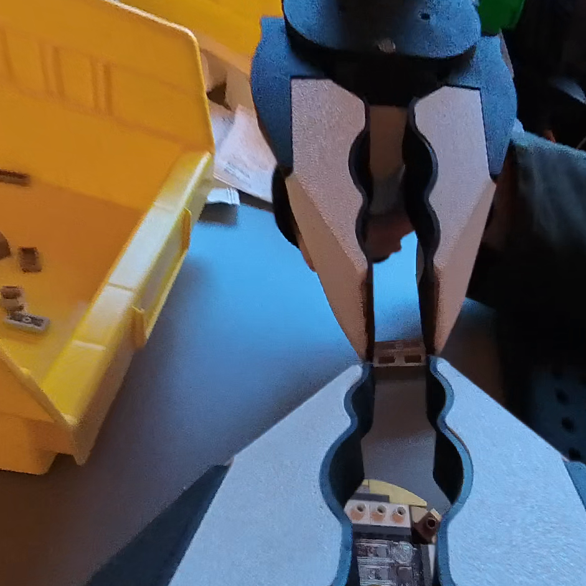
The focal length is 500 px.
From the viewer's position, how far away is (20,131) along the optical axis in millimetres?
341

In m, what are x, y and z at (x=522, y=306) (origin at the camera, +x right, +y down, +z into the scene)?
(0.157, 0.009, 0.325)

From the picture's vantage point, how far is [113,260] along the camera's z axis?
1.035 feet

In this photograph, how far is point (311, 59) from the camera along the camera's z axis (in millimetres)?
204

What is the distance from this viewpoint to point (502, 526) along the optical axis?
0.069m

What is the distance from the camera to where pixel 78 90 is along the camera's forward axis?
0.325 meters

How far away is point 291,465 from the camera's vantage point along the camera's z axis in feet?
0.304

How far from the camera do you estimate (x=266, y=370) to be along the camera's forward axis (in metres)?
0.276

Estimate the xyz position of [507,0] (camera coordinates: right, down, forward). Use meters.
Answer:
(0.312, -0.398, 0.773)

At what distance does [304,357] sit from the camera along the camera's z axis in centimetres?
28.9

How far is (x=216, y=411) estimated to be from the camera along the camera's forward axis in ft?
0.823
